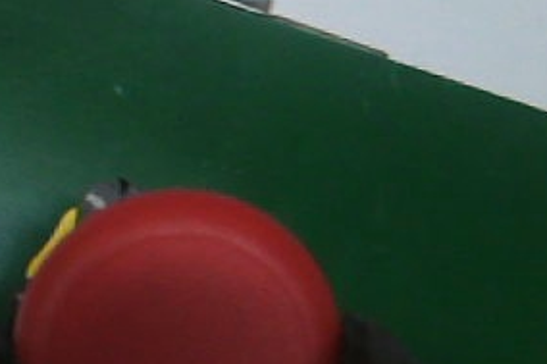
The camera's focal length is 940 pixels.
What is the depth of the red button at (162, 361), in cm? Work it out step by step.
Real size: about 3.9 cm
Edge pixels: (20, 361), (336, 361)
Size in pixels = 336 - 20 = 316 px
Depth = focal length * real size / size in pixels = 940 * 3.9 / 316 = 11.6 cm
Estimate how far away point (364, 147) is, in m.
0.229
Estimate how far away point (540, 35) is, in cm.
32.7
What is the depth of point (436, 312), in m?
0.227
